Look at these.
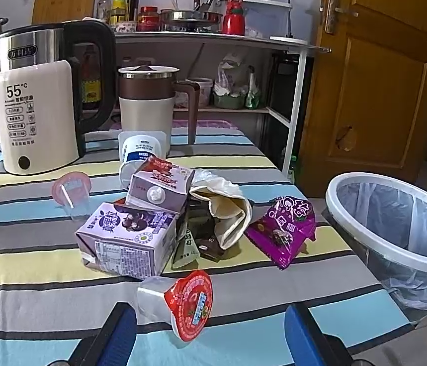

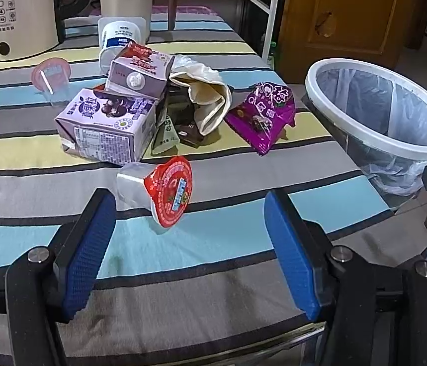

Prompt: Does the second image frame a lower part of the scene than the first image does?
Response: Yes.

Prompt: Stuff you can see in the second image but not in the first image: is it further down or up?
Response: Down.

